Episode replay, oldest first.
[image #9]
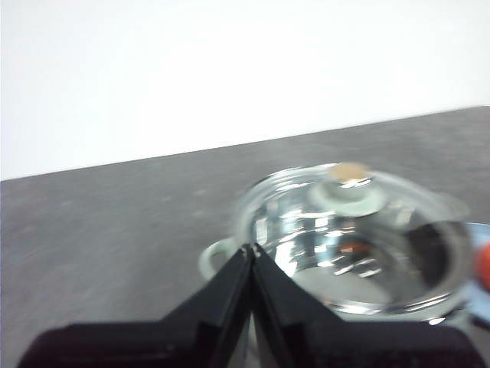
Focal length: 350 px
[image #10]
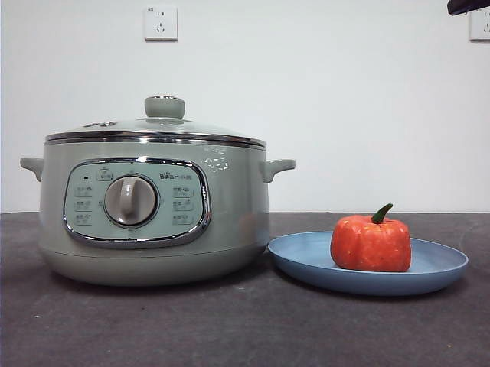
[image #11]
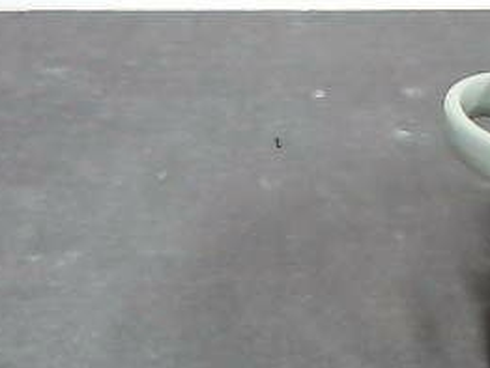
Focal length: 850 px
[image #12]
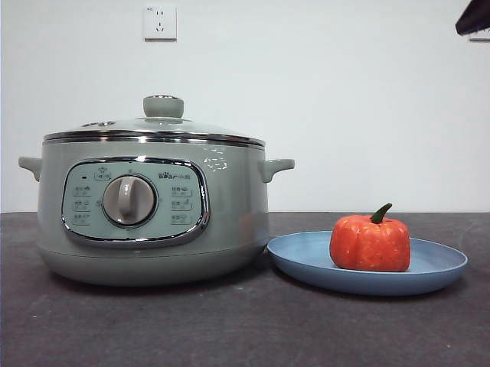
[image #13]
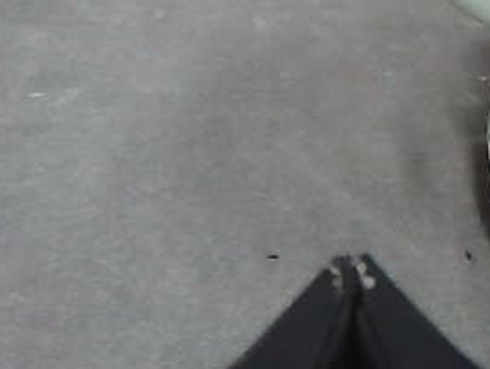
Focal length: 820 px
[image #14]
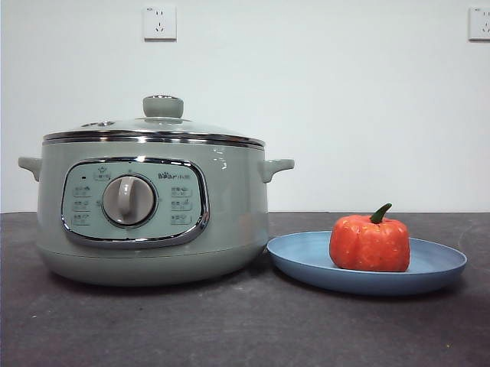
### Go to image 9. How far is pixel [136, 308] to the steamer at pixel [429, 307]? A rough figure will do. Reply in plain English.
The steamer at pixel [429, 307] lies at a distance from pixel [136, 308] of about 338mm.

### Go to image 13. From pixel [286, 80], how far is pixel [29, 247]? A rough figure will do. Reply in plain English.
The direct distance between pixel [286, 80] and pixel [29, 247] works out to 150mm.

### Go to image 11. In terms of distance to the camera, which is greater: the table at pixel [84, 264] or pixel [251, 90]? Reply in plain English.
Depth comparison of the table at pixel [84, 264] and pixel [251, 90]: the farther is pixel [251, 90].

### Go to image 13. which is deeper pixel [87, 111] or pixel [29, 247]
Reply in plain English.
Of the pair pixel [87, 111] and pixel [29, 247], the one farther out is pixel [87, 111].

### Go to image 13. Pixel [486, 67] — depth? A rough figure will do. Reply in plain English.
Pixel [486, 67] is at a depth of 405mm.

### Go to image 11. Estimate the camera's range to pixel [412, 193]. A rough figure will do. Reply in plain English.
Seen from the camera, pixel [412, 193] lies at a depth of 447mm.

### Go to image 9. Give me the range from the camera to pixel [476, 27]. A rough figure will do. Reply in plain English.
The camera sees pixel [476, 27] at a depth of 911mm.

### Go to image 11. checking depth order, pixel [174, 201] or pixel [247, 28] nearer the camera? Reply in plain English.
Between pixel [174, 201] and pixel [247, 28], the one that comes first in depth is pixel [174, 201].

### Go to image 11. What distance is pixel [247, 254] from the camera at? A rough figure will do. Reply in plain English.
The distance from the camera to pixel [247, 254] comes out to 401mm.

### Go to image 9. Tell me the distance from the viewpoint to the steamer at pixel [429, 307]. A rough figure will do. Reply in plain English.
The camera sees the steamer at pixel [429, 307] at a depth of 268mm.

